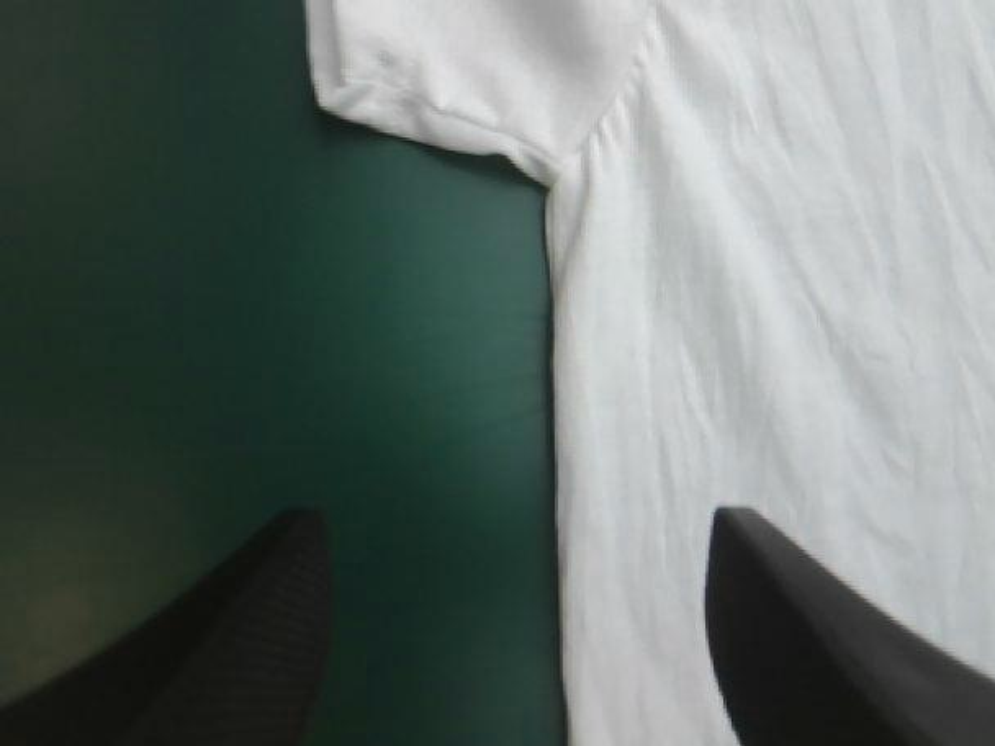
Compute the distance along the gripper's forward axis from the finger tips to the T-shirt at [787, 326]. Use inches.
3.3 inches.
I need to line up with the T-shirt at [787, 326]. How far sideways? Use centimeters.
Right by 6.5 centimeters.
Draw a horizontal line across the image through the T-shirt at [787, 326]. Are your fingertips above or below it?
Below.
